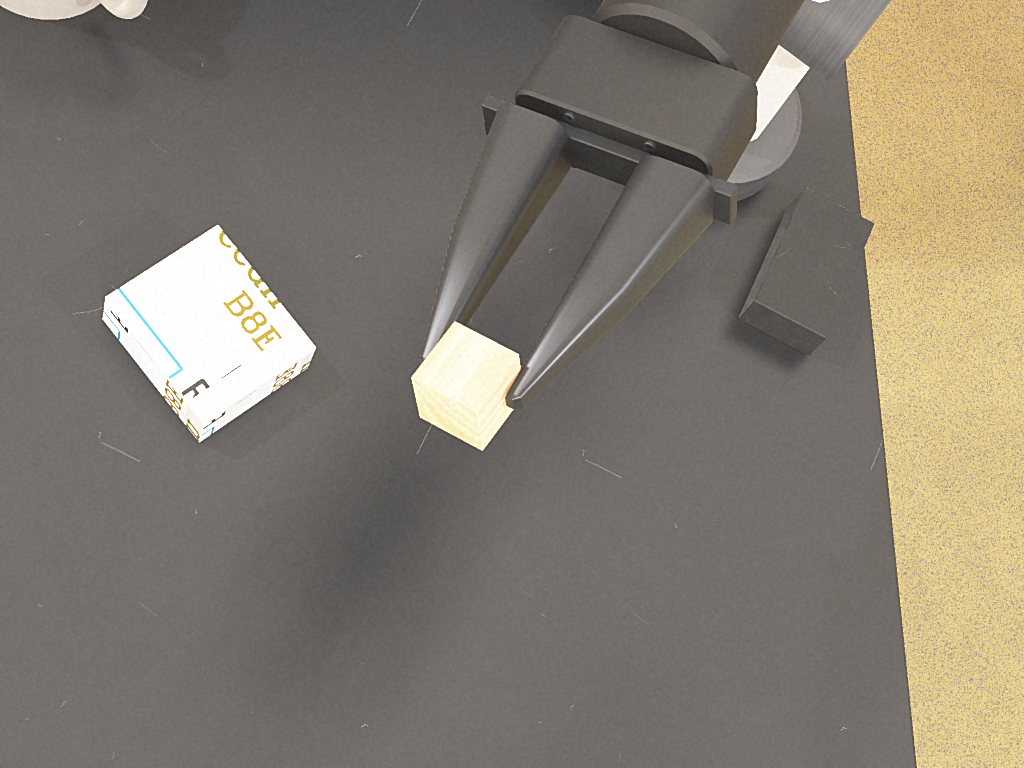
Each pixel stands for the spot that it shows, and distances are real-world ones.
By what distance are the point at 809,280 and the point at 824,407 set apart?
0.07 meters

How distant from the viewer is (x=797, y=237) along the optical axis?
116.1cm

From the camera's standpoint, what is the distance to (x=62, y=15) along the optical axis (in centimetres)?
113.2

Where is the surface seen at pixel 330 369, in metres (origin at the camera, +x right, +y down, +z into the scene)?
(-0.094, -0.008, 1.103)

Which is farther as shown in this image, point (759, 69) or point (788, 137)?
point (788, 137)

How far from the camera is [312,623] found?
3.460 feet

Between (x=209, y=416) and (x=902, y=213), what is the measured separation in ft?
4.40

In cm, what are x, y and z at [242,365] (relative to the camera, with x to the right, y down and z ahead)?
(-13.5, -0.9, 105.8)

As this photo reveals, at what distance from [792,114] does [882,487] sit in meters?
0.21

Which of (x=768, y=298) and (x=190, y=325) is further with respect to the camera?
(x=768, y=298)

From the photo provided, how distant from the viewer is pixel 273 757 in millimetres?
1028

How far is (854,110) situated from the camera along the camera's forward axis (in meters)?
2.28

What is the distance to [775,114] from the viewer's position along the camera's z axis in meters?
1.18

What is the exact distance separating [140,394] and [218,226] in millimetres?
94

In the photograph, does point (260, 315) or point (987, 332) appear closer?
point (260, 315)

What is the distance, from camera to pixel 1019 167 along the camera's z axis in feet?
7.54

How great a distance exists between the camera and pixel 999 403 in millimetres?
2194
